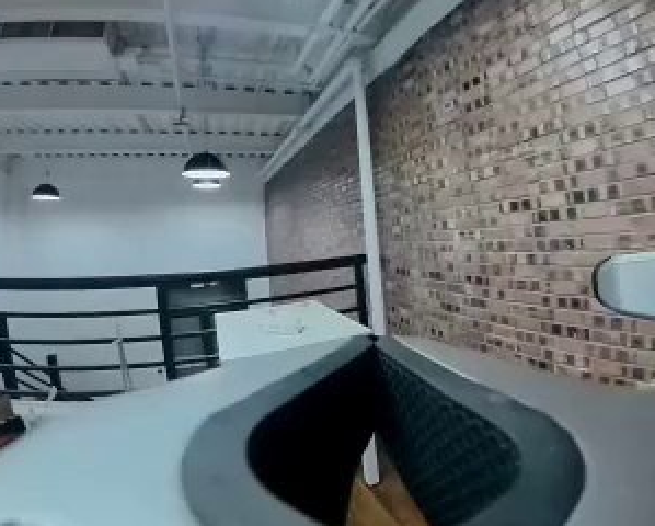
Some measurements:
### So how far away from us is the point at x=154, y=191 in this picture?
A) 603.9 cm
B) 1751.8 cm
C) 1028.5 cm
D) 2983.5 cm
A) 603.9 cm

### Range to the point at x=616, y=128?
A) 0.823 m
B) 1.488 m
A) 0.823 m

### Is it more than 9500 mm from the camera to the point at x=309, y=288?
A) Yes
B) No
B) No

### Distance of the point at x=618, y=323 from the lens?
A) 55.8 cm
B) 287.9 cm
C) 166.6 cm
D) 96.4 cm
D) 96.4 cm

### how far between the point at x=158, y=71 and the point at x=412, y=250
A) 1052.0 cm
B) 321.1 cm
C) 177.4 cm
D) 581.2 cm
B) 321.1 cm

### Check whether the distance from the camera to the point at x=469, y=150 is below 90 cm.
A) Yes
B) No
B) No

